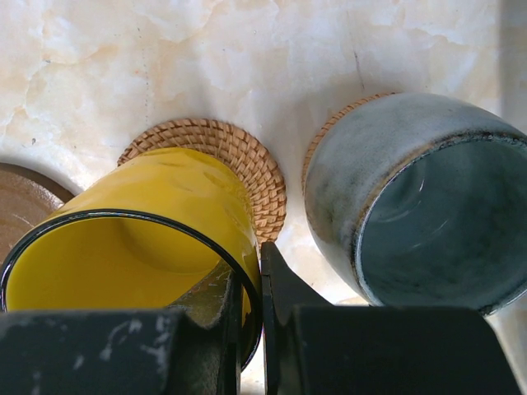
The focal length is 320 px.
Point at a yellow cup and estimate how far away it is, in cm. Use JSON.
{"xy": [130, 243], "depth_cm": 16.9}
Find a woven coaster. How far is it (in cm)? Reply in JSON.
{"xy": [227, 143], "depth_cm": 18.9}
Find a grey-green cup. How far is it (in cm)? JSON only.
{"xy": [416, 189], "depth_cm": 19.0}
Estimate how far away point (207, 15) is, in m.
0.168
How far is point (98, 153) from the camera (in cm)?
19.0
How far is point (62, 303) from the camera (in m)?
0.125
